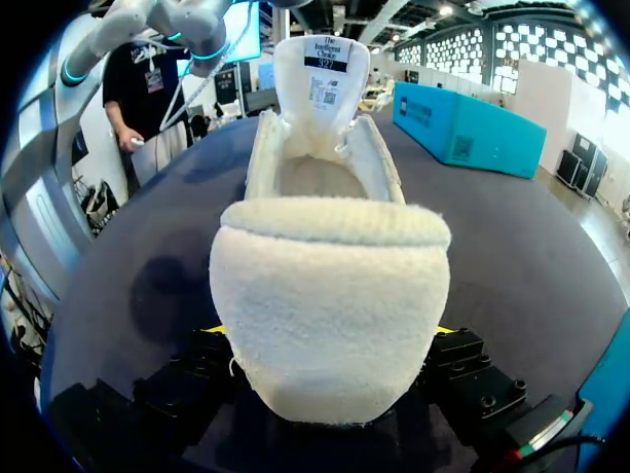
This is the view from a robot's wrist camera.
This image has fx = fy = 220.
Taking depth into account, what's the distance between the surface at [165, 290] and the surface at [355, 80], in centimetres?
They're about 23.3 cm apart.
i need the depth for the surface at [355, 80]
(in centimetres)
I'd say 11.7 cm.
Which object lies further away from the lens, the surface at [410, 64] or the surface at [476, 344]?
The surface at [410, 64] is further away.
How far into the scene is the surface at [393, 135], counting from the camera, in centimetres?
Approximately 46.8 cm.
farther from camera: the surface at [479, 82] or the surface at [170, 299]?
Farther: the surface at [479, 82]
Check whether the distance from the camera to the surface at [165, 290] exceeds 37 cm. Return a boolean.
False
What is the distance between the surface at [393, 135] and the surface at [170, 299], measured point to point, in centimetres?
It's about 54.2 cm.
